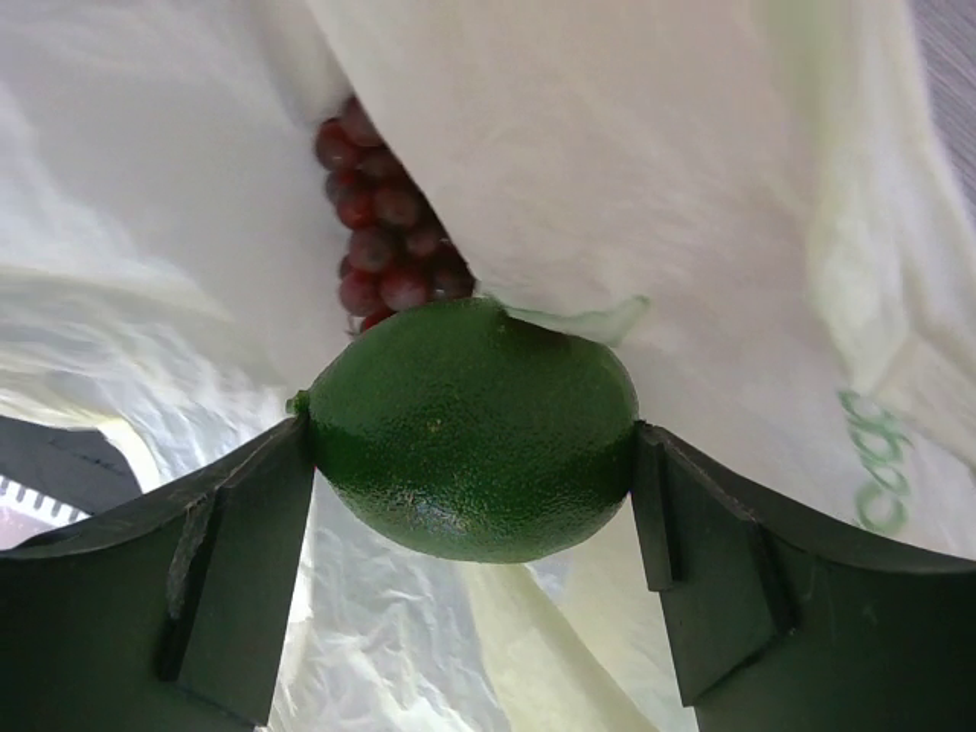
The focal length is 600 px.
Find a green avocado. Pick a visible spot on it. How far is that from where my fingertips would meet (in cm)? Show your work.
Where the fingertips would meet: at (479, 437), depth ~ 14.9 cm
Green avocado: at (473, 427), depth ~ 12.3 cm
Forward = object depth - fingertip depth = 12.3 - 14.9 = -2.6 cm
Right of the fingertips ~ -0.1 cm
Down from the fingertips ~ -0.5 cm
Straight-line distance = sqrt(forward**2 + right**2 + down**2) = sqrt((-2.6)**2 + (-0.1)**2 + (-0.5)**2) = 2.6 cm
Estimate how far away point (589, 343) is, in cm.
14.5
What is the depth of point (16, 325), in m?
0.308
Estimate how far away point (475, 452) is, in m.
0.122
